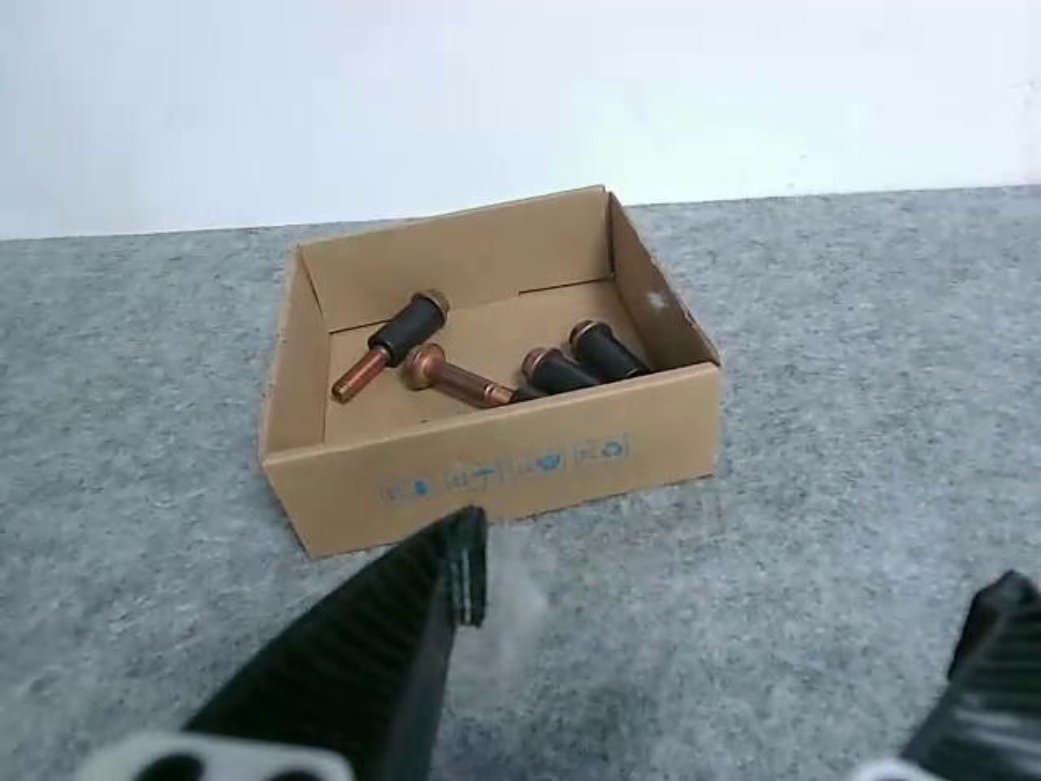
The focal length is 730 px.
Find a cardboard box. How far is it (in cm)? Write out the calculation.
Position in the image: (366, 471)
Opposite edges: (264, 409), (695, 323)
Size in the image = √((695 - 264)² + (409 - 323)²) = 439 px
Actual size ≈ 15.3 cm
Distance = focal length · actual size / size in the image = 730 · 15.3 / 439 = 25.4 cm
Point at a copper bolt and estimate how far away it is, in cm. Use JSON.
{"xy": [428, 370], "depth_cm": 31.9}
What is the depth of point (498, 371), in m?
0.330
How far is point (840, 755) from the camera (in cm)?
19.0
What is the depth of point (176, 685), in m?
0.228
